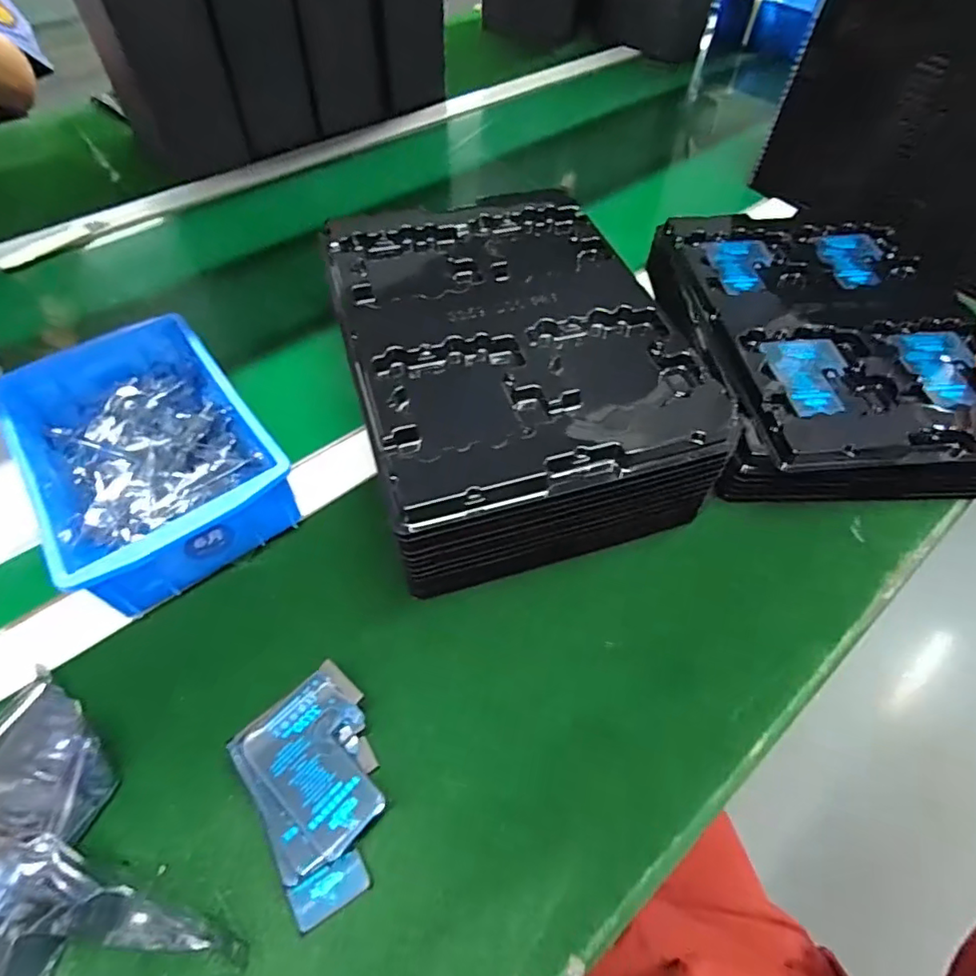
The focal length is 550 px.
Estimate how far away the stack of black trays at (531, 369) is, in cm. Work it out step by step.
Endpoints: (496, 195), (587, 554)
Actual span ≈ 26.6 cm
Span in the image = √((587 − 496)² + (554 − 195)²) = 370 px
Distance = focal length × actual span ÷ span in the image = 550 × 26.6 ÷ 370 = 39.5 cm
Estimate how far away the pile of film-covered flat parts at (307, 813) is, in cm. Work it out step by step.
Endpoints: (282, 697), (359, 896)
Actual span ≈ 10.8 cm
Span in the image = √((359 − 282)² + (896 − 697)²) = 213 px
Distance = focal length × actual span ÷ span in the image = 550 × 10.8 ÷ 213 = 27.9 cm
